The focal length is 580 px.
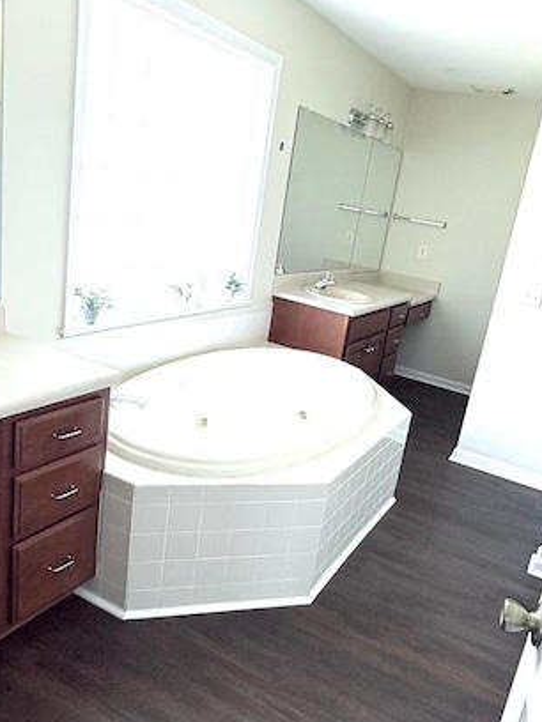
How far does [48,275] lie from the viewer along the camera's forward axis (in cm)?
226

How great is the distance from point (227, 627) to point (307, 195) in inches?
104

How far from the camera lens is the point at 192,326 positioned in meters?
3.10

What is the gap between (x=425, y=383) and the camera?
506 centimetres

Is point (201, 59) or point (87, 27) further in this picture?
point (201, 59)

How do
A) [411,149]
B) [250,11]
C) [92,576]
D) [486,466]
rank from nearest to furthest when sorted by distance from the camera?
[92,576] → [250,11] → [486,466] → [411,149]

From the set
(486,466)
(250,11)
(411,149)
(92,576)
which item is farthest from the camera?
(411,149)

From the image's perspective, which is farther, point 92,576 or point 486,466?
point 486,466

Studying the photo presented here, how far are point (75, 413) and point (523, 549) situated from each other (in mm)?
2176

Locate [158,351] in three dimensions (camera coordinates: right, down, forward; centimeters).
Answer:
(-54, -4, 293)

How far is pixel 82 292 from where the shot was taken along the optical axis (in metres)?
2.46

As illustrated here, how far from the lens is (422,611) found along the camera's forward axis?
221 cm

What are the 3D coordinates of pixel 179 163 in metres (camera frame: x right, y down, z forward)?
(-0.43, -0.96, 2.92)

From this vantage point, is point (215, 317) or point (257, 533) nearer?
point (257, 533)

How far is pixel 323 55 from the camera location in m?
3.41

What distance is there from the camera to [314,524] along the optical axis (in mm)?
2154

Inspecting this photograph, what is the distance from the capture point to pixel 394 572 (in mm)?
2433

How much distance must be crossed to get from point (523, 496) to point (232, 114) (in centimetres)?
268

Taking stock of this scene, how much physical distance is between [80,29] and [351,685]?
2393mm

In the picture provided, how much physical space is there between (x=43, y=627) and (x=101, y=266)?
1.45 meters

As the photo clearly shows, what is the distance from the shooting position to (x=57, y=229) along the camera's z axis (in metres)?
2.24

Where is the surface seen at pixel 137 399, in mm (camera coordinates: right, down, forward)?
(-528, 159, 2394)

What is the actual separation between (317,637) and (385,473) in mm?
990
